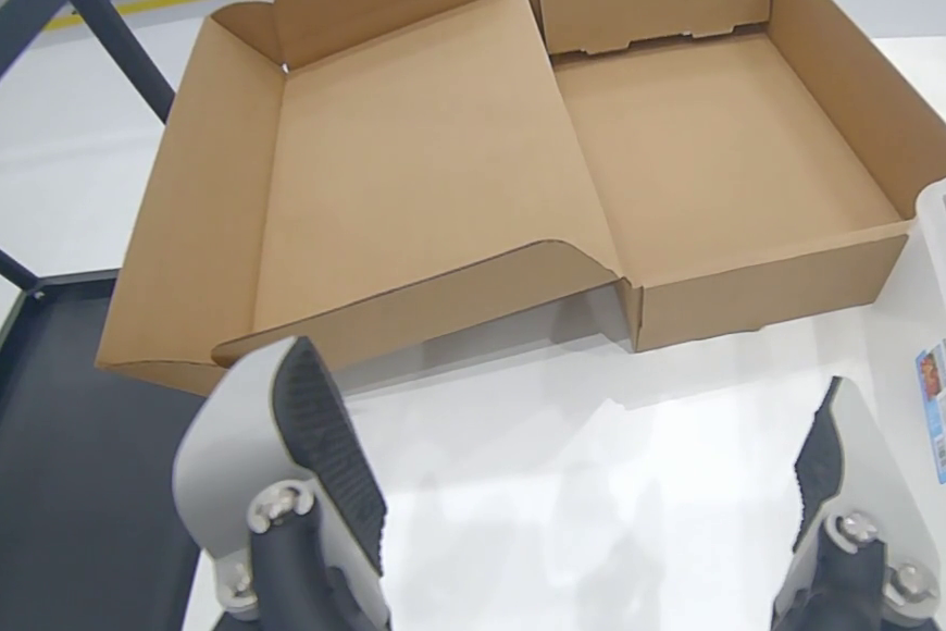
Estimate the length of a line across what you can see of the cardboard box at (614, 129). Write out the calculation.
Real span ≈ 43.9 cm
Edges: (151, 174), (921, 100)
Apparent span = √((921 − 151)² + (174 − 100)²) = 774 px
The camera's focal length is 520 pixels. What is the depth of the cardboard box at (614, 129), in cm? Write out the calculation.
Distance = focal length × real span / apparent span = 520 × 43.9 / 774 = 29.5 cm
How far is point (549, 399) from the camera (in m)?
0.29
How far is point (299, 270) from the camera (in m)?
0.29
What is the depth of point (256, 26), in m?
0.36
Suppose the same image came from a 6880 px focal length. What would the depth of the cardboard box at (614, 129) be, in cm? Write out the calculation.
Distance = focal length × real span / apparent span = 6880 × 43.9 / 774 = 390.2 cm
